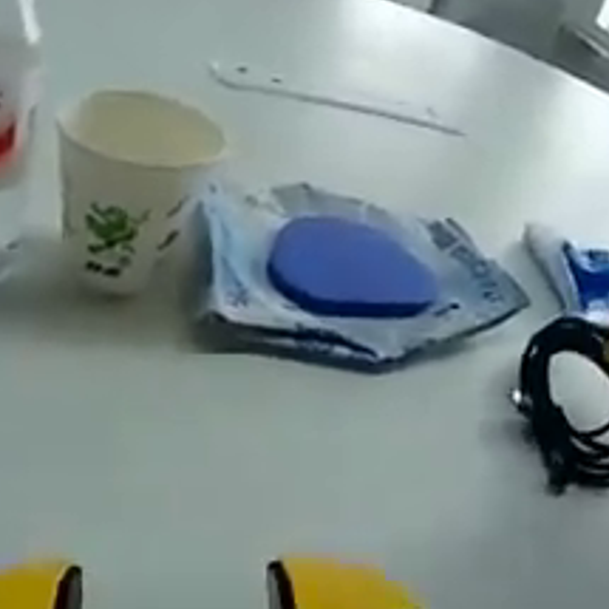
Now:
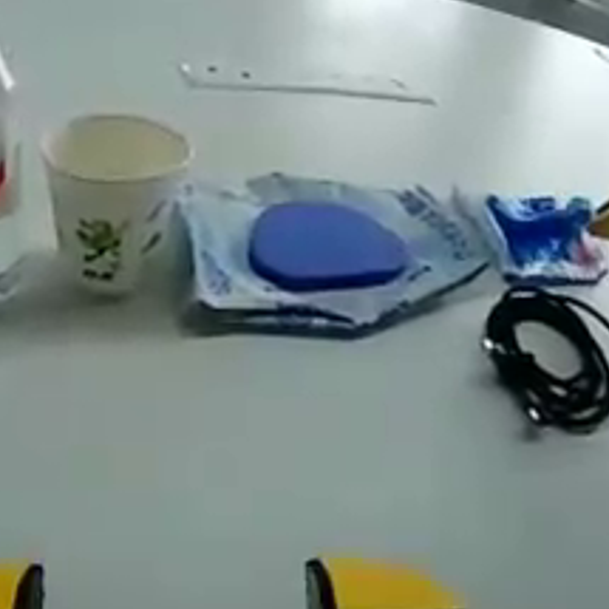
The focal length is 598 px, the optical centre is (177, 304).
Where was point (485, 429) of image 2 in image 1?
[505, 479]
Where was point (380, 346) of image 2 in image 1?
[401, 383]
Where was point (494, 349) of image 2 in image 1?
[522, 401]
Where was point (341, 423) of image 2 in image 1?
[356, 466]
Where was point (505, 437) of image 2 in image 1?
[524, 490]
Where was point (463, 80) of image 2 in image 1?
[490, 117]
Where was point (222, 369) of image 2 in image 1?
[231, 392]
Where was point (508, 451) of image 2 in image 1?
[526, 505]
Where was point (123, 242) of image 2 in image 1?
[138, 235]
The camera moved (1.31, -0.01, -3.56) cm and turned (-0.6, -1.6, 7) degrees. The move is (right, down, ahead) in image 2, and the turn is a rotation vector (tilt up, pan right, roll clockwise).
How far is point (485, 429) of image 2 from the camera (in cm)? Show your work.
In image 1: (505, 479)
Lens distortion: too large to triangulate
Depth ≈ 28.9 cm
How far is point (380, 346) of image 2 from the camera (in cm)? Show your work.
In image 1: (401, 383)
Lens distortion: too large to triangulate
Depth ≈ 32.4 cm
